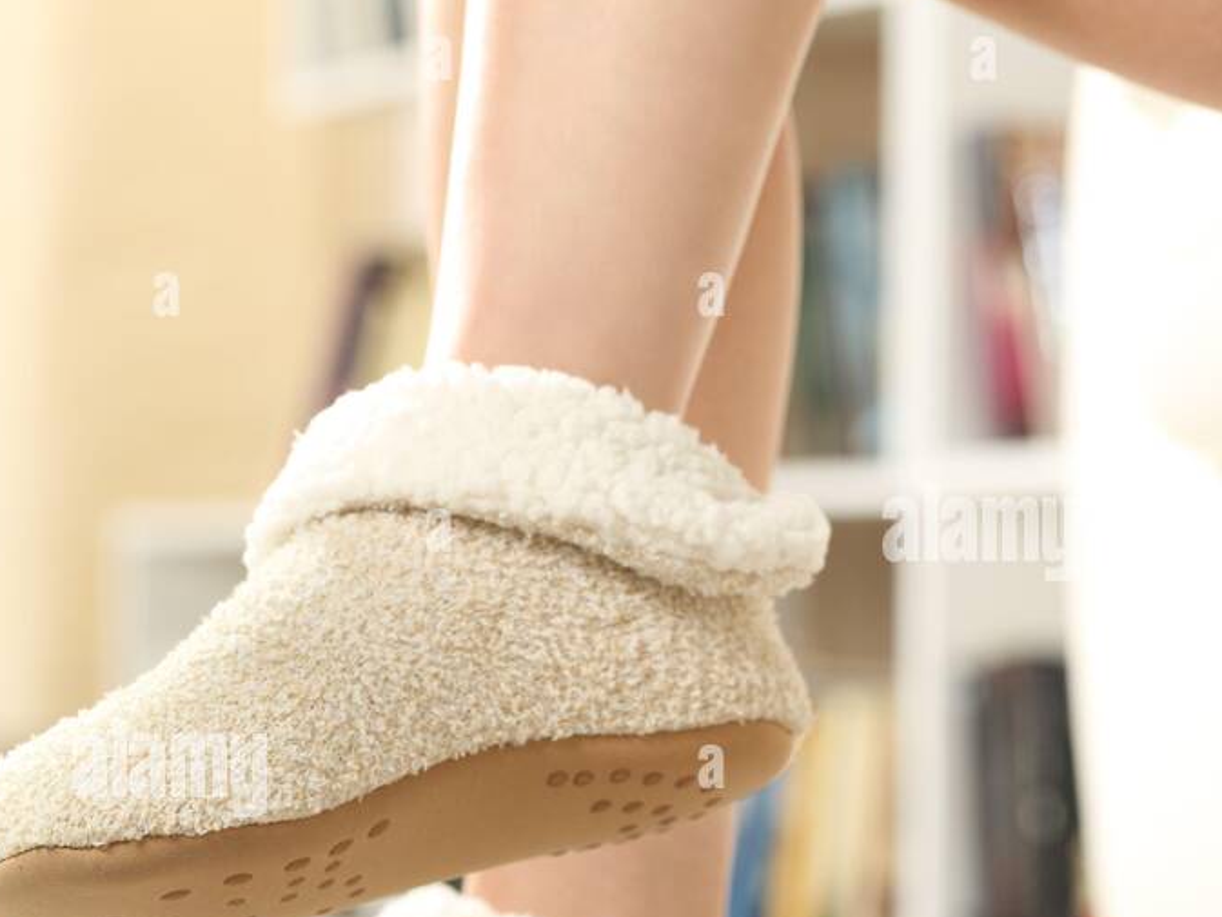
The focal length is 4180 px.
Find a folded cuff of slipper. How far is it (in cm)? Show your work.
Pixel: (547, 474)
Endpoints: (302, 433), (827, 527)
Span in pixels = sqrt((827 - 302)^2 + (527 - 433)^2) = 533 px
Physical span: about 15.1 cm
Depth = focal length * physical span / span in pixels = 4180 * 15.1 / 533 = 118.4 cm
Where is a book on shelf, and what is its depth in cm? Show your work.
Pixel: (1017, 276)
Endpoints: (1017, 129), (1019, 434)
Span in pixels = sqrt((1019 - 1017)^2 + (434 - 129)^2) = 305 px
Physical span: about 20.6 cm
Depth = focal length * physical span / span in pixels = 4180 * 20.6 / 305 = 282.3 cm
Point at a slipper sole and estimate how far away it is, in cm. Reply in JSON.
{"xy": [380, 841], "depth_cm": 116.5}
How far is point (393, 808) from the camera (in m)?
1.161
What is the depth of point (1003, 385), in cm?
284.2
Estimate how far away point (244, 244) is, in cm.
377.1
